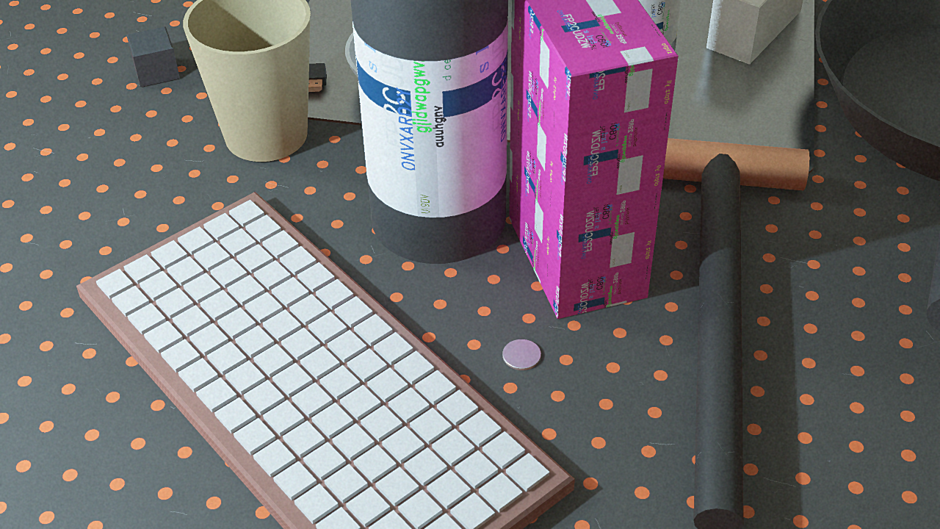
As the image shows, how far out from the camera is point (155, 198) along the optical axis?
2.731 ft

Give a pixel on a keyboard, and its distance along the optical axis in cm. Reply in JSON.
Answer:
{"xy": [316, 384], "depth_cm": 69.5}

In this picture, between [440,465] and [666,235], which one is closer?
[440,465]

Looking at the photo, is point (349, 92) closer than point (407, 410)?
No

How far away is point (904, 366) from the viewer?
0.720 meters

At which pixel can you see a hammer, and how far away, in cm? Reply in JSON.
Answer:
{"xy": [724, 308], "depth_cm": 71.7}

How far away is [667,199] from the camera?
825 millimetres

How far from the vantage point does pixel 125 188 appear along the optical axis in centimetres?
83.9

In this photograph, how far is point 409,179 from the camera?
2.422ft

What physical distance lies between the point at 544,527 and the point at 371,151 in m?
0.248

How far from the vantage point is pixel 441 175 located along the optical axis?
733mm

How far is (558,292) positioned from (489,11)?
170 millimetres

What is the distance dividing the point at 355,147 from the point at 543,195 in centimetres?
19.6

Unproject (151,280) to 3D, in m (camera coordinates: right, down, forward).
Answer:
(-0.192, 0.010, 0.754)

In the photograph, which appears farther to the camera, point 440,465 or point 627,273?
point 627,273

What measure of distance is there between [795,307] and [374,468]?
278 mm

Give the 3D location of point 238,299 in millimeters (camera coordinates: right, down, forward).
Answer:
(-138, 21, 743)

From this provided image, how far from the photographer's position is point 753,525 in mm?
646

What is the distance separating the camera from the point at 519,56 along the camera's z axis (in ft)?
2.312
